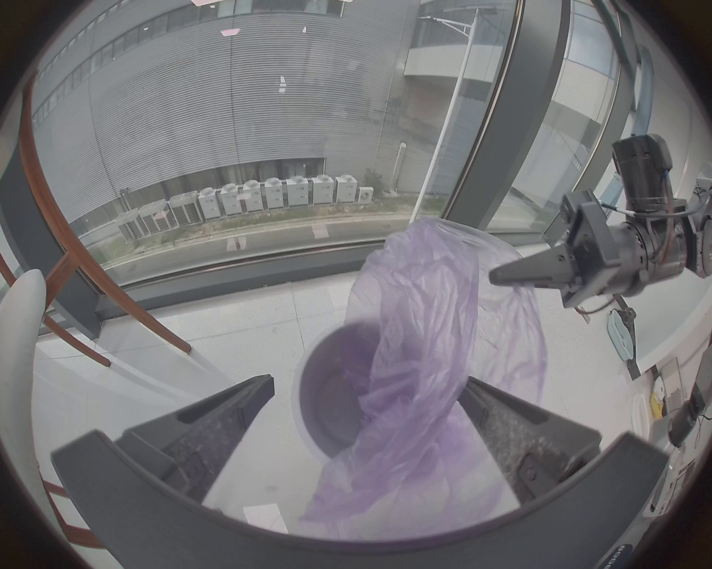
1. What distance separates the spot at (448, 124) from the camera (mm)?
About 438 millimeters from the camera.
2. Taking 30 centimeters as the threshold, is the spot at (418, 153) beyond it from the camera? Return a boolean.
true
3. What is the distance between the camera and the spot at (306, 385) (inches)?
9.8 inches.
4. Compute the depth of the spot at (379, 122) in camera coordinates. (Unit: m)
About 0.398 meters from the camera.
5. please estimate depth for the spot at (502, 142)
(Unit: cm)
Somewhere near 42.1 centimeters.
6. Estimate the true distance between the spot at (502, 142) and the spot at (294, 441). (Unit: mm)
approx 989 millimeters
